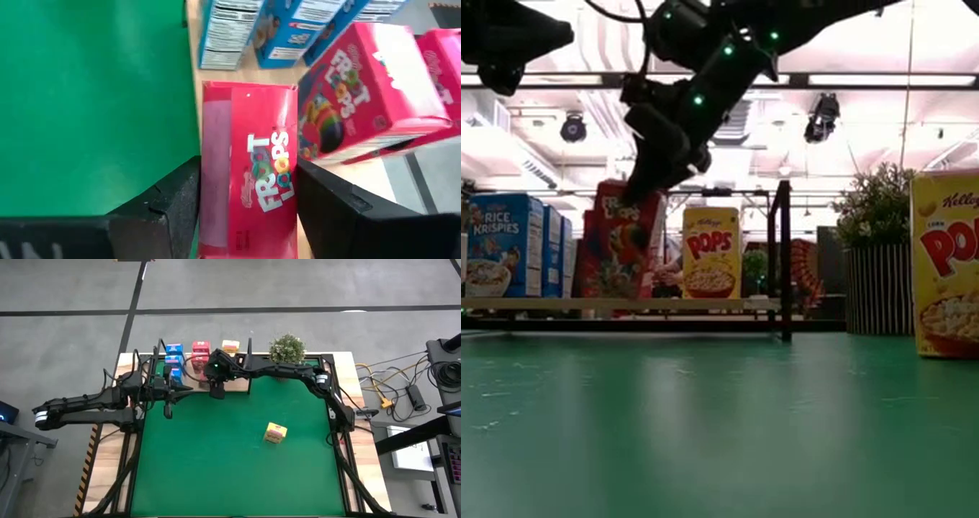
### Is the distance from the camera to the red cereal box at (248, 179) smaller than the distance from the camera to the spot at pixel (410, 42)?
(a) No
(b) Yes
(b) Yes

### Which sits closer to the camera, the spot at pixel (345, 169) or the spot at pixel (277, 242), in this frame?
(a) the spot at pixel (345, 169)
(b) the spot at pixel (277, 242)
(b) the spot at pixel (277, 242)

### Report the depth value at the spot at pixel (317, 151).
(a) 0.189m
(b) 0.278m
(a) 0.189m

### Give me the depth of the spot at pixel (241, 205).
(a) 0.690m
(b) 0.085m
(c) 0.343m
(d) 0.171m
(b) 0.085m

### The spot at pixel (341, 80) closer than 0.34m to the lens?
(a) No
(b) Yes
(b) Yes

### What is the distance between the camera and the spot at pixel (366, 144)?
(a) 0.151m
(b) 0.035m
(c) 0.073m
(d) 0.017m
(a) 0.151m

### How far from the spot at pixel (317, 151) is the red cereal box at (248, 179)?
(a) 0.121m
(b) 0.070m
(a) 0.121m

